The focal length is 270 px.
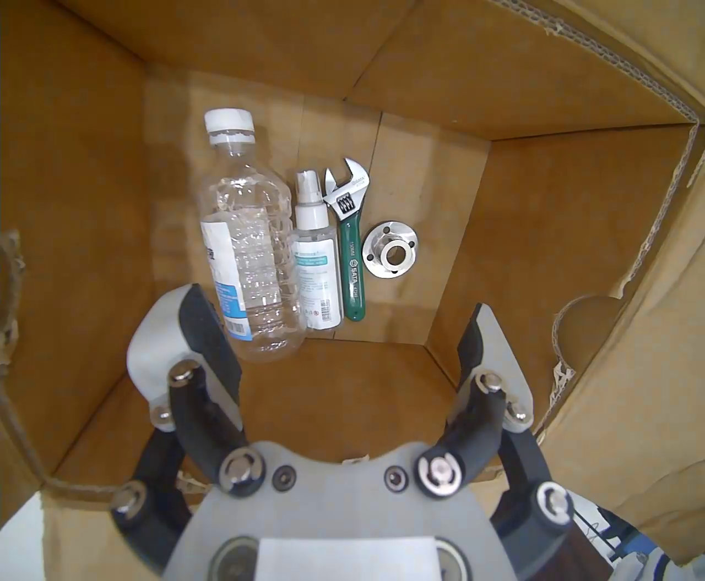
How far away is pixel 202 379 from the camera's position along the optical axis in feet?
0.257

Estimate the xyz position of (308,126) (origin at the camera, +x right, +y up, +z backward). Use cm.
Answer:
(-2.5, 12.5, -19.3)

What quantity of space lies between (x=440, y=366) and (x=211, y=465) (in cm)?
25.0

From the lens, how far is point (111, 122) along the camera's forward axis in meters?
0.143

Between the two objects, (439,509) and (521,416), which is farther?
(521,416)

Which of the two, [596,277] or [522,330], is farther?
[522,330]

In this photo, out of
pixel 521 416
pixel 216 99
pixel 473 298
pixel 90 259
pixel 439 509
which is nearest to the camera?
pixel 439 509

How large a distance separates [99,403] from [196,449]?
0.515 ft

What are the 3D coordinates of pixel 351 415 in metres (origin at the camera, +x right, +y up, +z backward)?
(0.007, -0.096, -0.205)

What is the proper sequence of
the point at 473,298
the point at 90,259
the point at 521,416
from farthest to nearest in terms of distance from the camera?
the point at 473,298 > the point at 90,259 > the point at 521,416

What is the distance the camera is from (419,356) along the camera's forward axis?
279mm

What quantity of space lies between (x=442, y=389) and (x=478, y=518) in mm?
214

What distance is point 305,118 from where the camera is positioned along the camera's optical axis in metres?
0.191

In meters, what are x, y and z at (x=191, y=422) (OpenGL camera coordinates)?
(-0.040, -0.034, -0.067)

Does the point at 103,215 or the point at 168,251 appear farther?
the point at 168,251

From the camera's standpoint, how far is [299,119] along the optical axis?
0.190 m

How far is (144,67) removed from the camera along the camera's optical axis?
16.0 cm

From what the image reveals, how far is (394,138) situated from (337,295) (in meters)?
0.136

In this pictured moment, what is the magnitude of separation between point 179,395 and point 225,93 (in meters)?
0.201

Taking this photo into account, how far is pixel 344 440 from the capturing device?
186 mm

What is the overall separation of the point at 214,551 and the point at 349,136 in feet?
0.763

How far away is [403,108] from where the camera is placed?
18.4 cm

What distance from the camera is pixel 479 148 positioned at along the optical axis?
224mm
